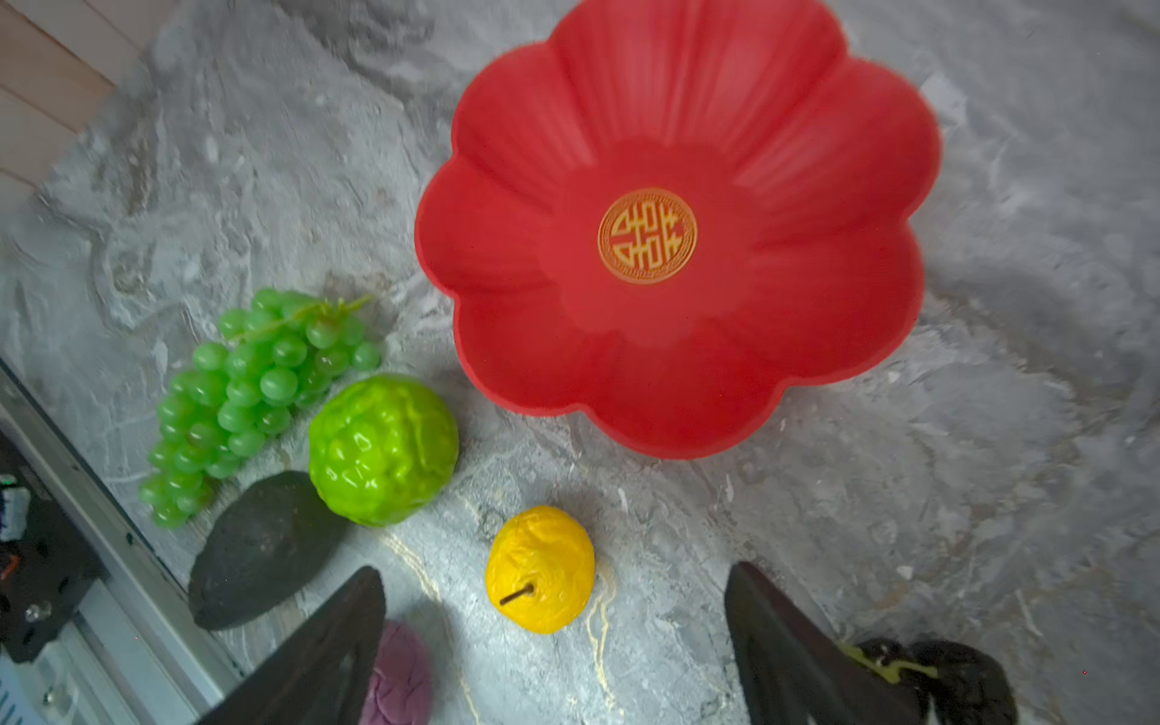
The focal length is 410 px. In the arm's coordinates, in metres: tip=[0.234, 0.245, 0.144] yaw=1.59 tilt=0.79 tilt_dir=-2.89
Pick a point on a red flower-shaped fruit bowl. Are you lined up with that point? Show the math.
Red flower-shaped fruit bowl: at (690, 100)
Where the gripper would land if lowered straight down: (604, 529)
Offset right in the image ≈ 0.067 m
Offset up in the image ≈ 0.234 m
Image right, in the arm's axes = (cos(yaw), sin(yaw)) = (cos(1.59), sin(1.59)) = (-0.019, 1.000)
Image up, in the arm's axes = (-sin(yaw), cos(yaw)) = (-1.000, -0.019)
Move = offset right × image right + offset up × image up = 0.067 × (-0.019, 1.000) + 0.234 × (-1.000, -0.019) = (-0.235, 0.063) m
Goal = tip + move = (0.234, 0.245) + (-0.235, 0.063) = (-0.001, 0.308) m
Length of the move = √((-0.235)² + 0.063²) = 0.243 m
Lined up (within 0.02 m)? 0.243 ≥ 0.02, so no
